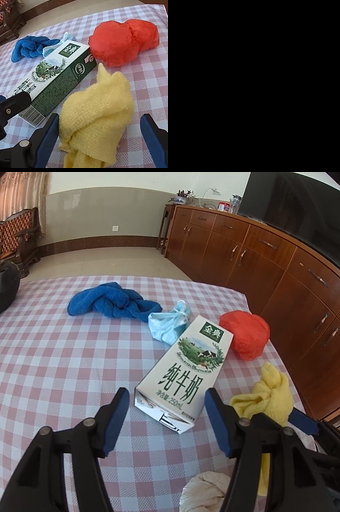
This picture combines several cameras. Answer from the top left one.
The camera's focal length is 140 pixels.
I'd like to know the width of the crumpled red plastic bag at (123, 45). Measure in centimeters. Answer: Around 5.6 centimetres.
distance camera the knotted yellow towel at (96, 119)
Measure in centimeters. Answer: Around 10.2 centimetres.
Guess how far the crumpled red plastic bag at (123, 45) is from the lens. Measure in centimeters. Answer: Around 17.0 centimetres.
